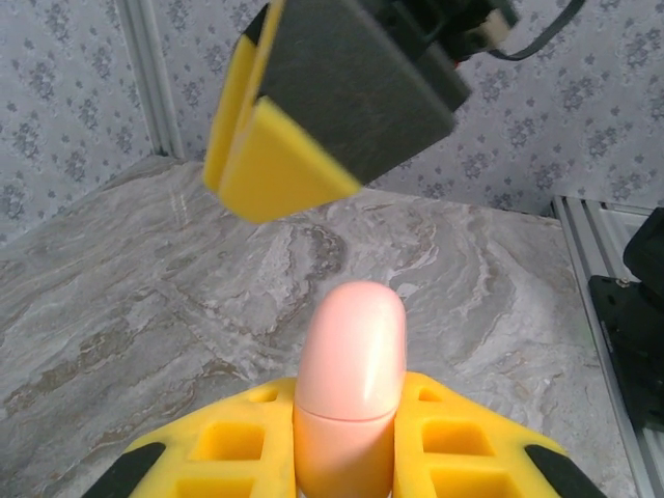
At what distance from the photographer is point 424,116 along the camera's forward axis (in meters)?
0.094

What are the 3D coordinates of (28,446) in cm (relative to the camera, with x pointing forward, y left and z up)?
(32.1, 24.0, -15.7)

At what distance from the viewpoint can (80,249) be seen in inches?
20.79

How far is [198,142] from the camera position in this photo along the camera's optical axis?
32.44 inches

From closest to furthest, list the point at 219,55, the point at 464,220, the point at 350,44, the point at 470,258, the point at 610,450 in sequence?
the point at 350,44
the point at 610,450
the point at 470,258
the point at 464,220
the point at 219,55

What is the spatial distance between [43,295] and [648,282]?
602 mm

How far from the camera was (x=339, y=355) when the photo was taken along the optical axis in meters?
0.073

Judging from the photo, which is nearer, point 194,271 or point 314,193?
point 314,193

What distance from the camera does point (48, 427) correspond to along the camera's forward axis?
0.333 metres

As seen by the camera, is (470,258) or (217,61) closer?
(470,258)

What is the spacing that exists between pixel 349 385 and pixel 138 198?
2.139 feet

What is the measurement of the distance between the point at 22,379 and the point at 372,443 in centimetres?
42.7

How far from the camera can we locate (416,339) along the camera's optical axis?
0.421m

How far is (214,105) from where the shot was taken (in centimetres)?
76.8

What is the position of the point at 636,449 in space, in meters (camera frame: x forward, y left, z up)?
(0.331, -0.251, -0.164)

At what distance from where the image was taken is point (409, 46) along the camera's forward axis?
101mm

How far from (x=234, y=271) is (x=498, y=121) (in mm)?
473

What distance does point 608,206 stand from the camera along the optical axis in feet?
2.153

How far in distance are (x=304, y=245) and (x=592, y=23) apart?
1.611ft

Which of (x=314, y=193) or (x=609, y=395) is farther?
(x=609, y=395)

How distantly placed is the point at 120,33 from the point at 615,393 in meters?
0.849

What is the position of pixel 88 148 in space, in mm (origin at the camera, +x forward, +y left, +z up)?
(652, 390, 162)

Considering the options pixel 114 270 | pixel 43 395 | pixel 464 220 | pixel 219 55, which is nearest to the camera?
pixel 43 395
